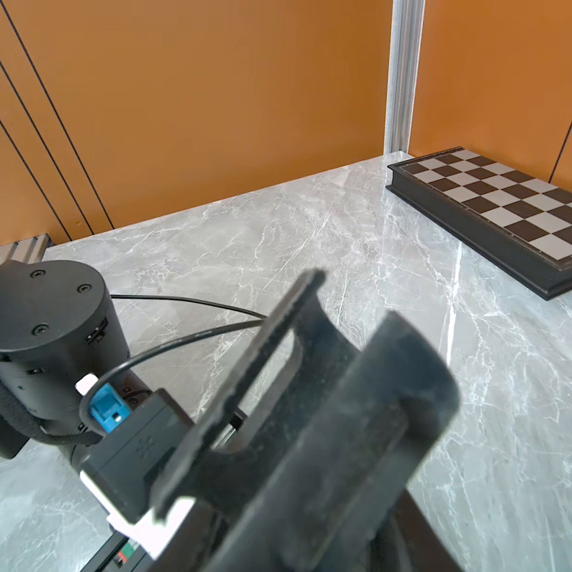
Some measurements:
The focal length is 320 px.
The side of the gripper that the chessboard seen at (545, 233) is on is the right.
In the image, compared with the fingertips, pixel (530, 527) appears lower.
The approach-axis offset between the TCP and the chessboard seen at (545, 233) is 29.7 centimeters.
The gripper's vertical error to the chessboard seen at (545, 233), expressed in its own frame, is 3.4 centimeters down.
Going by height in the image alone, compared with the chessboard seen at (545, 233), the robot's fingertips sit lower.
